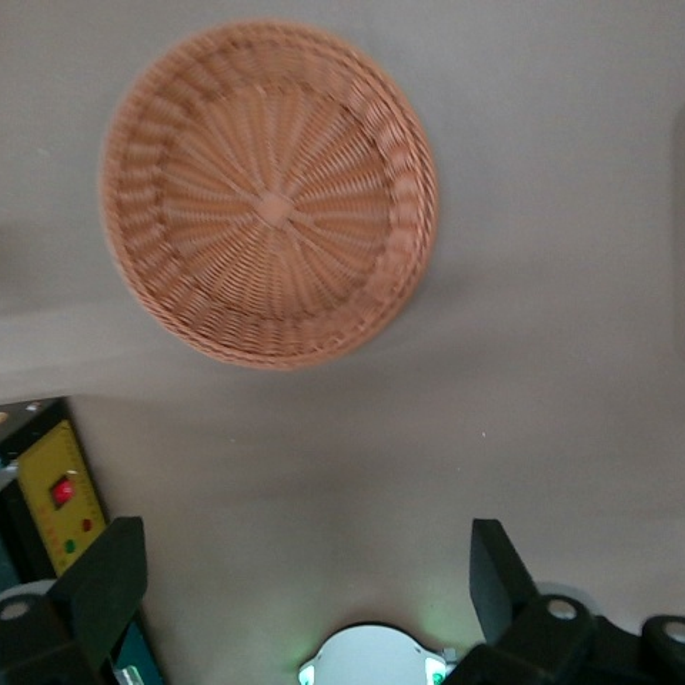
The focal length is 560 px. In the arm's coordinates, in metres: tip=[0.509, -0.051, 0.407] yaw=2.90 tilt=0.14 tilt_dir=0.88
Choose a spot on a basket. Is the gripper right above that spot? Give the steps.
Basket: at (269, 193)
Spot straight below the gripper: (363, 287)
Offset right in the picture ≈ -0.089 m
Offset up in the picture ≈ 0.088 m
Picture right, in the arm's axes = (cos(yaw), sin(yaw)) = (cos(2.90), sin(2.90)) = (-0.971, 0.239)
Picture up, in the arm's axes = (-sin(yaw), cos(yaw)) = (-0.239, -0.971)
Move = offset right × picture right + offset up × picture up = -0.089 × (-0.971, 0.239) + 0.088 × (-0.239, -0.971) = (0.065, -0.107) m
Goal = tip + move = (0.509, -0.051) + (0.065, -0.107) = (0.574, -0.158) m
Distance to move = √(0.065² + (-0.107)²) = 0.125 m
Lined up (within 0.02 m)? 0.125 ≥ 0.02, so no
